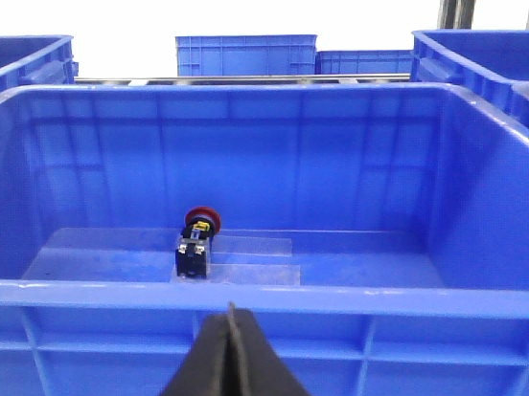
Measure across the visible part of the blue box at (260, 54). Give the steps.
Actual size ~ 41.7 cm
Edges: (177, 56), (314, 54)
Size in the image = sqrt((314 - 177)**2 + (56 - 54)**2) = 137 px
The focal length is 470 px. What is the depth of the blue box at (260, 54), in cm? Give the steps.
Distance = focal length * actual size / size in the image = 470 * 41.7 / 137 = 143.1 cm
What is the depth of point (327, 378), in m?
0.205
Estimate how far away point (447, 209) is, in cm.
43.5
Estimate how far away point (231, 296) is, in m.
0.185
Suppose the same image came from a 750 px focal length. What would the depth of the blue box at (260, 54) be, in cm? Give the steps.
Distance = focal length * actual size / size in the image = 750 * 41.7 / 137 = 228.3 cm
